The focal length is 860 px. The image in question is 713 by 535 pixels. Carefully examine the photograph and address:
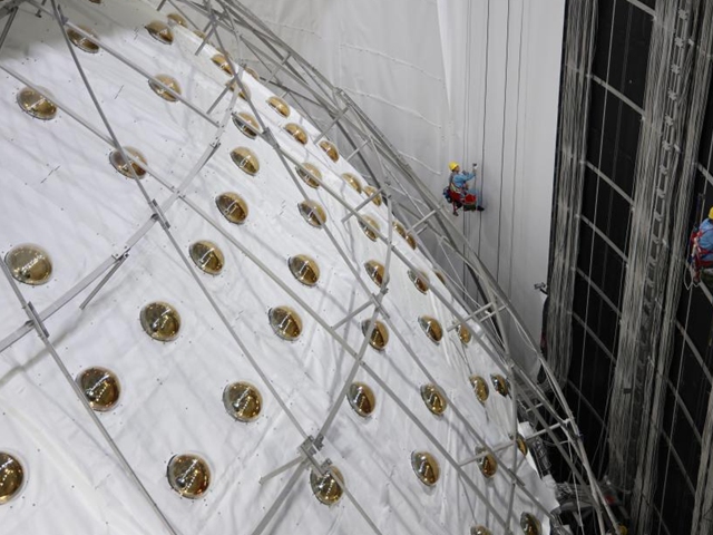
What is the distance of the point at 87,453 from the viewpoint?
23.5 feet

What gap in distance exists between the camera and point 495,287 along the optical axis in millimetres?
12836

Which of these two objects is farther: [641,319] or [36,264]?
[641,319]

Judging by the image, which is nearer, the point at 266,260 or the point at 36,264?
the point at 36,264

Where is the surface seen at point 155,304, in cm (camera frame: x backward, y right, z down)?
(-822, -190, 35)

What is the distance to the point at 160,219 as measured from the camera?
8341 millimetres

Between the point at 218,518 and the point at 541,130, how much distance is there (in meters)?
8.75

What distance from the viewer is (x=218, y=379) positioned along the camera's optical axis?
8.25m

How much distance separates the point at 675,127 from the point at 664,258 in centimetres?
184

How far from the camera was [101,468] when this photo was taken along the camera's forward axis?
715cm

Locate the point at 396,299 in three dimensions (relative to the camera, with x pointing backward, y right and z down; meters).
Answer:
(-10.96, 0.50, 0.40)

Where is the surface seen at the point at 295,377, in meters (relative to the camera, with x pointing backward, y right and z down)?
(-8.88, -0.62, 1.12)

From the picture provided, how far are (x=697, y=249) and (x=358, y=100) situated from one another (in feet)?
32.0

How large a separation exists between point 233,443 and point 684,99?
6655 millimetres

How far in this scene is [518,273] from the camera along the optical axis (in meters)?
15.8

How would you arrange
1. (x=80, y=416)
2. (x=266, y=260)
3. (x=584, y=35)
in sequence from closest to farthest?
1. (x=80, y=416)
2. (x=266, y=260)
3. (x=584, y=35)

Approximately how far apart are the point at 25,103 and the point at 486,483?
266 inches

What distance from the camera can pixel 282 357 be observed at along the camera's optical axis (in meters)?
8.91

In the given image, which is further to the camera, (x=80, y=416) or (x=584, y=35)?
(x=584, y=35)

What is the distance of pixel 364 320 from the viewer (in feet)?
32.8

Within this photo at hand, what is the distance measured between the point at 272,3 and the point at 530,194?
6.84 metres

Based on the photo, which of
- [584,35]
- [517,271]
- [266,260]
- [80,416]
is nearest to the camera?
[80,416]

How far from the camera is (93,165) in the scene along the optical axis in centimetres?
856
